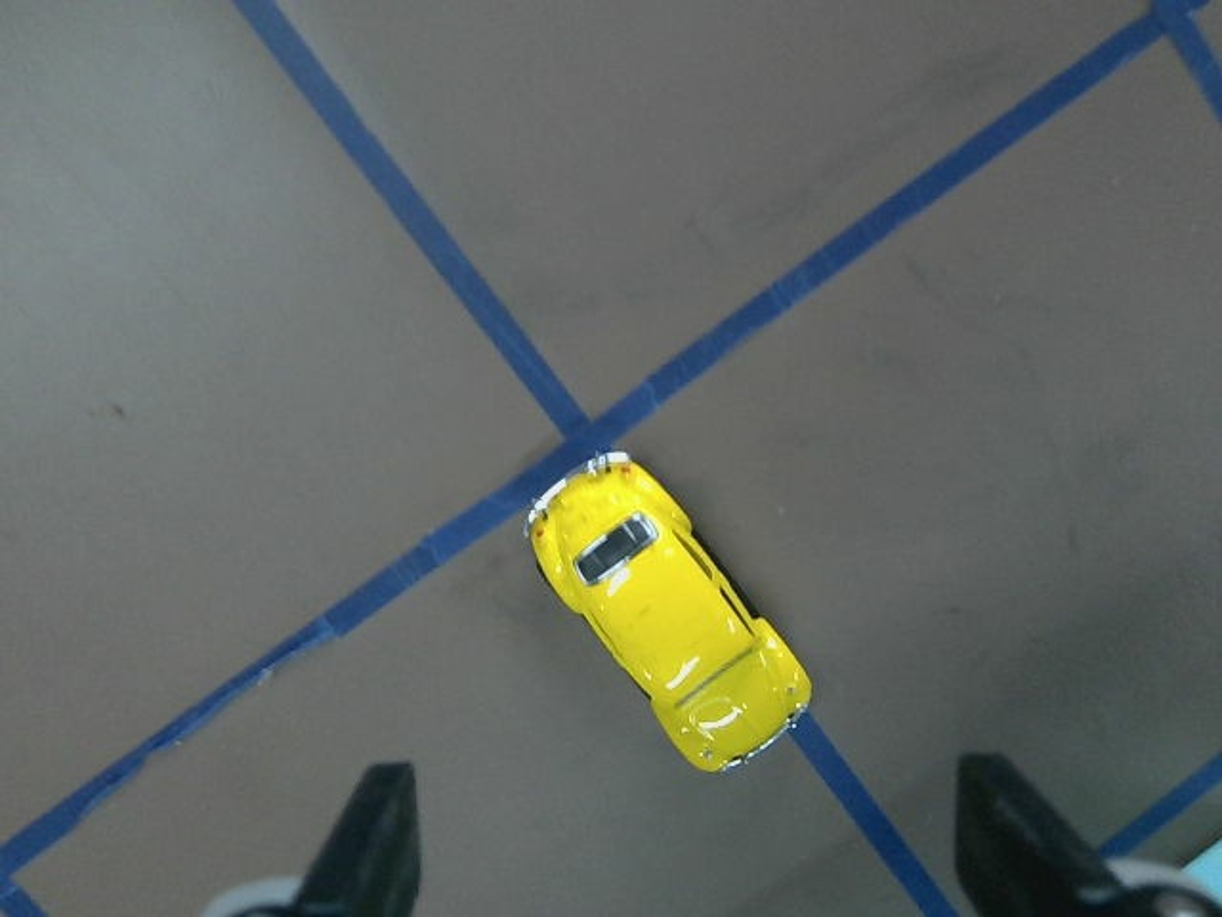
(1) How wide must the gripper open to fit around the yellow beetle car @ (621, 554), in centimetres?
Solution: Just about 4.1 cm.
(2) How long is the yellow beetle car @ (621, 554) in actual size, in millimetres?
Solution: I make the yellow beetle car @ (621, 554) about 108 mm.
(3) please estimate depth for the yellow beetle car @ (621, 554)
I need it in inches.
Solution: Somewhere near 10.3 in.
